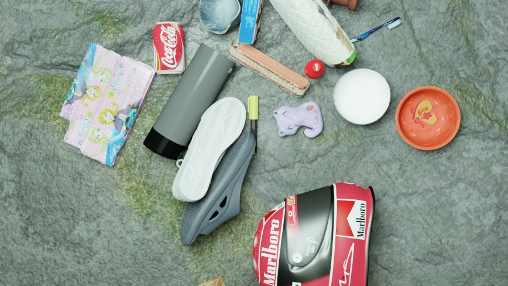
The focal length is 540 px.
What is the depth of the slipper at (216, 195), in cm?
111.8
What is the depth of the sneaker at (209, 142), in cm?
110.2
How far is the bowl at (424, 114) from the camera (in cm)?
110.5
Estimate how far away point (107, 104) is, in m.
1.127
